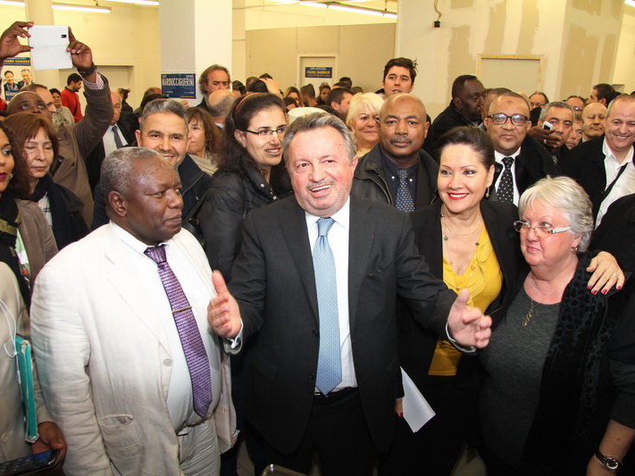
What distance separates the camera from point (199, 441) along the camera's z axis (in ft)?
6.77

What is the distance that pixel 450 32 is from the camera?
9542 millimetres

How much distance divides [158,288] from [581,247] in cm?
180

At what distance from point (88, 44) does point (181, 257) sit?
16.9m

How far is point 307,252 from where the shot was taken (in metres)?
1.89

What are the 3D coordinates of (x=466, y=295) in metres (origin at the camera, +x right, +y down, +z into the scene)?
(0.54, 0.21, 1.70)

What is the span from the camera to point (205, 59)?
5.64 m

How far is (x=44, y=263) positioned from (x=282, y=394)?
142 cm

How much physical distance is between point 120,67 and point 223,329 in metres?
17.8

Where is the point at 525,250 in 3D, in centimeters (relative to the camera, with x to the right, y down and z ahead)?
(91, 5, 205)

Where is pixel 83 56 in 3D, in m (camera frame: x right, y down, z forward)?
(-1.72, -1.33, 3.48)

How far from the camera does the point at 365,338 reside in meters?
1.90

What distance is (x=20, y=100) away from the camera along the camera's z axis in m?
3.82

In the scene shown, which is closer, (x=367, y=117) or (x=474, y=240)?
(x=474, y=240)

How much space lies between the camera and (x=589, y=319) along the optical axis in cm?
189

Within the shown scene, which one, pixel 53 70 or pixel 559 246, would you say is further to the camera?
pixel 53 70

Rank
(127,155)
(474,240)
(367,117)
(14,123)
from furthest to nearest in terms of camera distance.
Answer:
1. (367,117)
2. (14,123)
3. (474,240)
4. (127,155)

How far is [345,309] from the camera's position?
1.93 meters

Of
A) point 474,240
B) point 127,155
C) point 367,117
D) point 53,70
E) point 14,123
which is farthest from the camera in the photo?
point 53,70

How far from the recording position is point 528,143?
3444 mm

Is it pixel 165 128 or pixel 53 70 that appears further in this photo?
pixel 53 70

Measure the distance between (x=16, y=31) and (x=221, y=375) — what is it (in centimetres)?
291

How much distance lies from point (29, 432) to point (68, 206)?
5.11 feet
